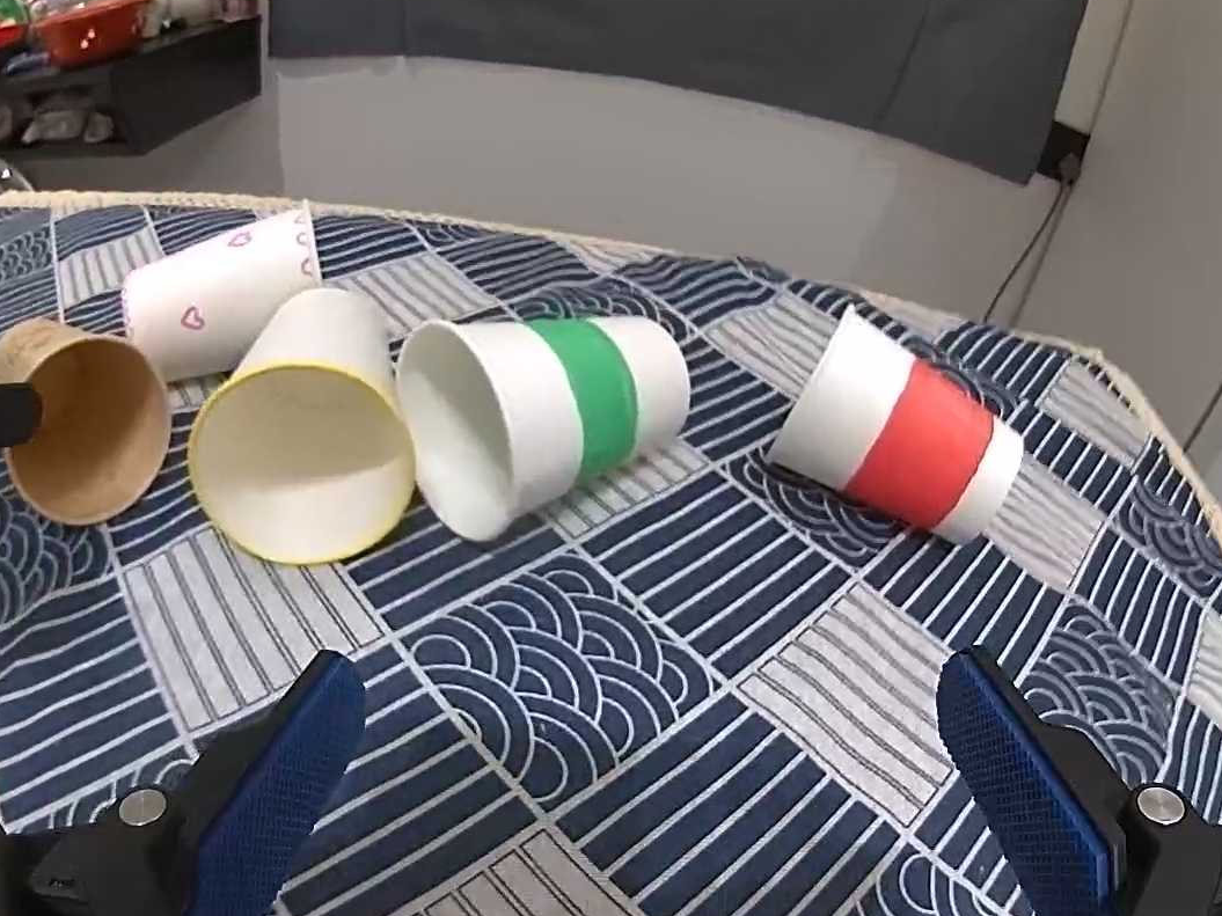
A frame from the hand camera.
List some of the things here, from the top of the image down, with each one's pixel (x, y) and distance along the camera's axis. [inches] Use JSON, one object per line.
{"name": "white cup with pink hearts", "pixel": [197, 310], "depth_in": 9.6}
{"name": "white cup with green band", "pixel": [503, 419], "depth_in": 7.9}
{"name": "white cup with red band", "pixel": [875, 423], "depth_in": 9.9}
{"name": "white cup with yellow rim", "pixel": [304, 455], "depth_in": 8.5}

